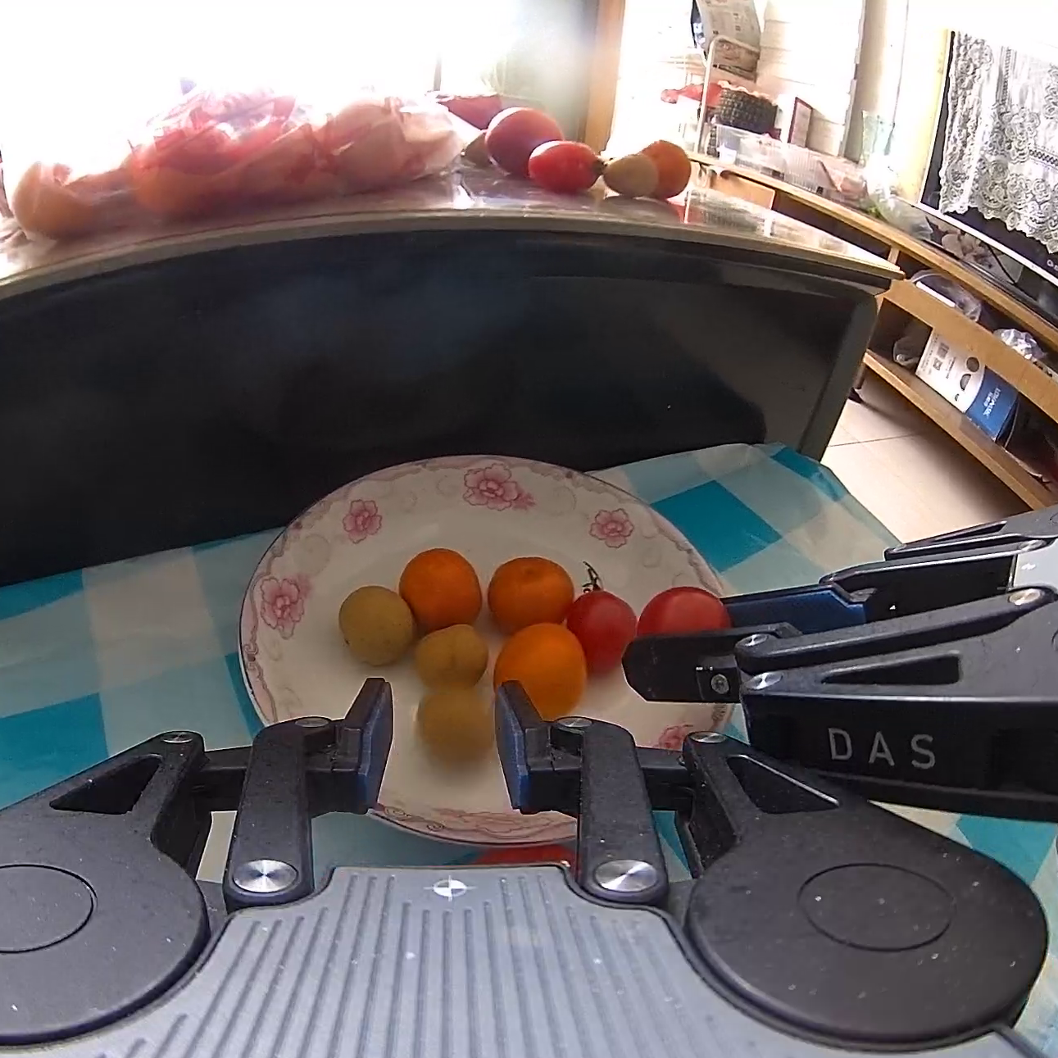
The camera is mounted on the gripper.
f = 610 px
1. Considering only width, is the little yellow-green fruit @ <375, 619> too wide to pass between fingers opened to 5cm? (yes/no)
no
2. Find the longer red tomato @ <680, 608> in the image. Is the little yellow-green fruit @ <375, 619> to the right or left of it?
left
